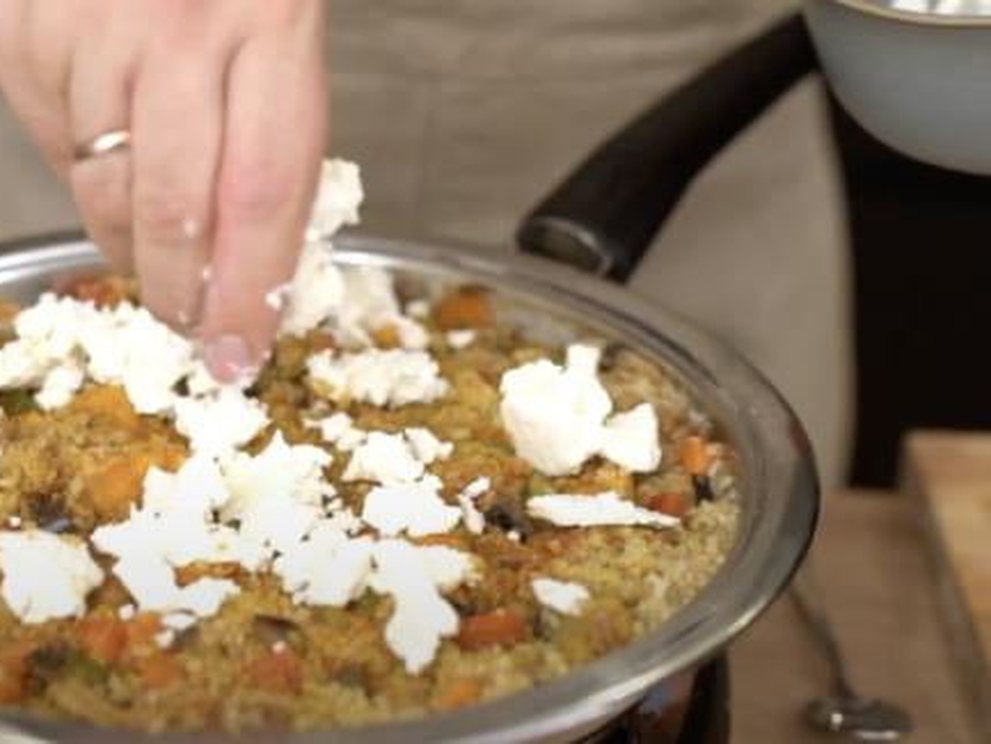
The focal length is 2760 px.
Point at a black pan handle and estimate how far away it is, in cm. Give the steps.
Position in the image: (662, 156)
Edge pixels: (543, 255), (804, 28)
Size in the image = √((804 − 543)² + (255 − 28)²) = 346 px
Actual size ≈ 9.5 cm
Depth = focal length × actual size / size in the image = 2760 × 9.5 / 346 = 75.8 cm
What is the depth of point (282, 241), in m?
0.65
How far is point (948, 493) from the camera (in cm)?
82.4
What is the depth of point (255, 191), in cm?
63.7
